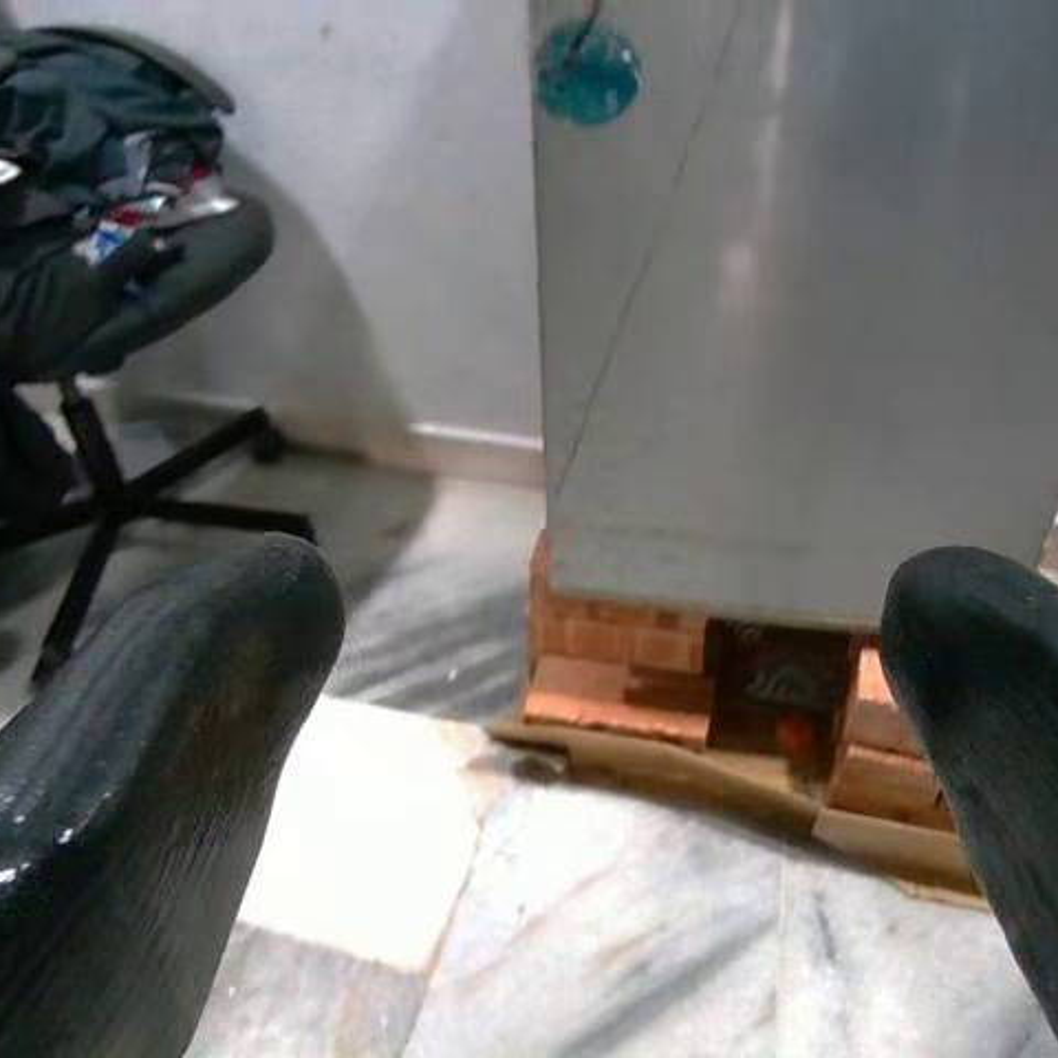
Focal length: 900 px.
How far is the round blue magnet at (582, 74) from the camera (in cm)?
62.2
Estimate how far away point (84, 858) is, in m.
0.058
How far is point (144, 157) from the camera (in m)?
1.068
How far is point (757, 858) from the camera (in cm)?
92.3
